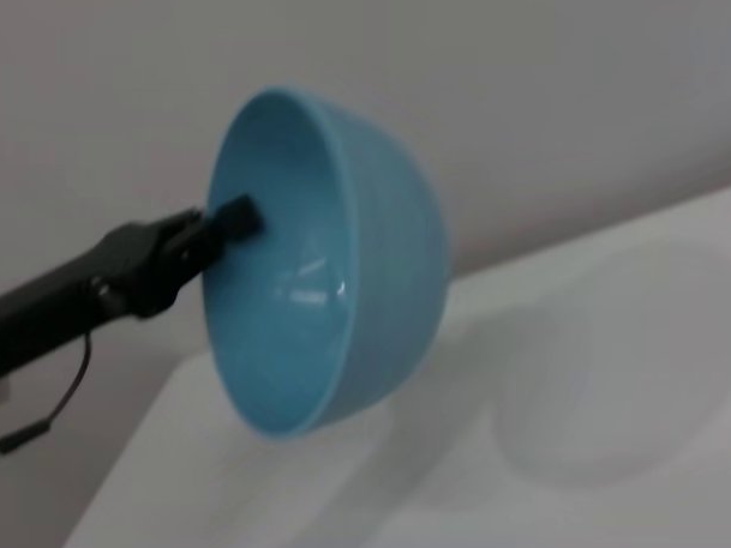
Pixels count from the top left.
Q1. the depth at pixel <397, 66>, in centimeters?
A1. 54.8 cm

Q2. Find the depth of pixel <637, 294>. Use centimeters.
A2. 49.7 cm

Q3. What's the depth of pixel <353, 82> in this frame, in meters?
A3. 0.564 m

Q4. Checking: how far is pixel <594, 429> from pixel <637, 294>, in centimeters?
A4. 10.5 cm

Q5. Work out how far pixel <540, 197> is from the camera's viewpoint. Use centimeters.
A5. 59.6 cm

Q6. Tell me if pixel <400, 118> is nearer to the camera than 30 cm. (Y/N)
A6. N

